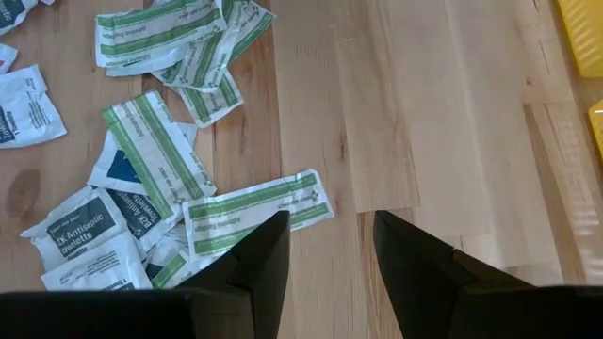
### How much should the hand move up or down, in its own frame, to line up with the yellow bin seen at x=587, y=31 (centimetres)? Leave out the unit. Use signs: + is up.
7.3

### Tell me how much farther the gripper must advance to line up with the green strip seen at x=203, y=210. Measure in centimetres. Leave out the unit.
6.7

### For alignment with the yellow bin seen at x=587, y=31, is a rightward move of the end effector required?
Yes.

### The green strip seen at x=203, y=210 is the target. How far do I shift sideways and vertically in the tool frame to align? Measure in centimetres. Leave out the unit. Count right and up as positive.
-7.3, -3.1

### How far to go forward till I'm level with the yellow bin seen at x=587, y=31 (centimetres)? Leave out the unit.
14.4

